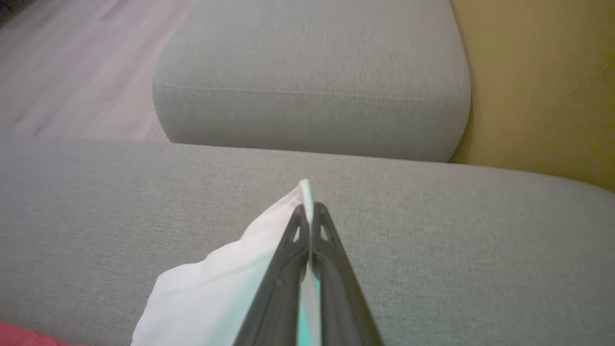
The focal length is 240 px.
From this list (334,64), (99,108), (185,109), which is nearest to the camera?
(334,64)

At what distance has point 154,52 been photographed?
1105 millimetres

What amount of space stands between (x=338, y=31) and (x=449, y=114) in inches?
9.03

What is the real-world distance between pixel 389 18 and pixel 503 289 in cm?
44.3

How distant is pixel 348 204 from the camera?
226 mm

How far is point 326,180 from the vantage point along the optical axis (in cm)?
24.4

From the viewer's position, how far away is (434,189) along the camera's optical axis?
23.3 centimetres

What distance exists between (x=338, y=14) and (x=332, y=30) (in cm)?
4.9

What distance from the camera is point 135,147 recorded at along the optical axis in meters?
0.291

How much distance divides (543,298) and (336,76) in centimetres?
35.0

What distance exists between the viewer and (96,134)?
87.7 cm

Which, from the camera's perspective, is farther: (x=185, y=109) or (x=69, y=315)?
(x=185, y=109)

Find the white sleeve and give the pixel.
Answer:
(216, 288)

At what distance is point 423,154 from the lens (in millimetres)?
398

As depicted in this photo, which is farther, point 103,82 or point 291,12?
point 103,82

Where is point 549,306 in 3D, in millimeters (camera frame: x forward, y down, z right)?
(171, 88, 185)

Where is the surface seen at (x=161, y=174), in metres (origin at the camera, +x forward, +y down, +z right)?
(0.265, -0.019, -0.166)

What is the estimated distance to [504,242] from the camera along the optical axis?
0.199 metres
